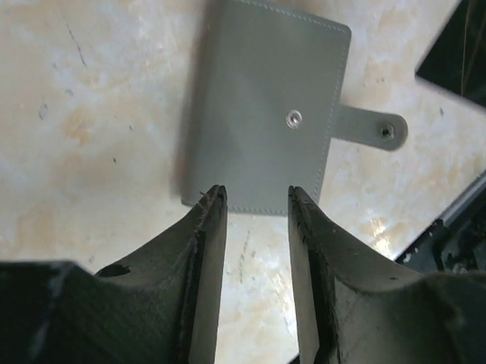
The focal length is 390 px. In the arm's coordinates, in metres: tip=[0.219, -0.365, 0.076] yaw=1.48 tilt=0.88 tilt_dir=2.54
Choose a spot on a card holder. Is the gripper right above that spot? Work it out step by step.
Card holder: pixel (271, 118)
Where the gripper would land: (202, 172)
Error right in the picture ≈ 0.033 m
Error up in the picture ≈ 0.026 m
Picture right, in the arm's axes = (cos(yaw), sin(yaw)) = (cos(1.48), sin(1.48)) = (0.091, 0.996)
Picture up, in the arm's axes = (-sin(yaw), cos(yaw)) = (-0.996, 0.091)
Move = error right * picture right + error up * picture up = 0.033 * (0.091, 0.996) + 0.026 * (-0.996, 0.091) = (-0.023, 0.035) m
Goal = tip + move = (0.219, -0.365) + (-0.023, 0.035) = (0.196, -0.330) m
Distance to move = sqrt((-0.023)^2 + 0.035^2) = 0.042 m
Lined up (within 0.02 m)? 0.042 >= 0.02, so no
